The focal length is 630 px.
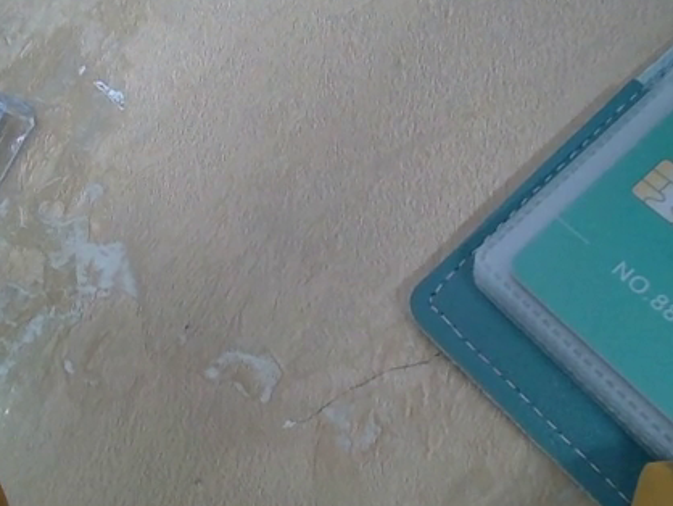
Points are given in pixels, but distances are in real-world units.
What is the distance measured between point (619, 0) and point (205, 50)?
89 millimetres

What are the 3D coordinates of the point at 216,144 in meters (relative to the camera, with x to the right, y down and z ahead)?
(-0.027, -0.024, 0.138)

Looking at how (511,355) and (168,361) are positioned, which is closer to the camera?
(511,355)

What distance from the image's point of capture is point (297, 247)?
0.126 metres

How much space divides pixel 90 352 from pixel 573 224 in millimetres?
98

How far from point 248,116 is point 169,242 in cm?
3.3

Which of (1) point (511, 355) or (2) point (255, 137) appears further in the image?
(2) point (255, 137)

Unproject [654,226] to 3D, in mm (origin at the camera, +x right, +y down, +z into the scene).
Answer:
(50, -4, 101)

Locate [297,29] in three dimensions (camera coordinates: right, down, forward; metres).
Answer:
(-0.009, -0.050, 0.143)

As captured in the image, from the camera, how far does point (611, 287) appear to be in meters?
0.100

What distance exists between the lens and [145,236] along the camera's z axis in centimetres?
13.6

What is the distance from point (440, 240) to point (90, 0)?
0.370 feet

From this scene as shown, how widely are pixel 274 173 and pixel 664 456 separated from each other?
0.285ft

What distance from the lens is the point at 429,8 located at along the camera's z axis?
0.446ft

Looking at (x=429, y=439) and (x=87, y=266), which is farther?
(x=87, y=266)

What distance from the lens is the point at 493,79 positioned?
0.127 metres

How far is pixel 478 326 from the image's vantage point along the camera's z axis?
0.353 ft

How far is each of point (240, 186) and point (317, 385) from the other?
0.046 meters

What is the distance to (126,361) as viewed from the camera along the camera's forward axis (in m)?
0.127

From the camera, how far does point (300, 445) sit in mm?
114

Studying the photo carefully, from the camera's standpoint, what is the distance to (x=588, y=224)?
104 millimetres
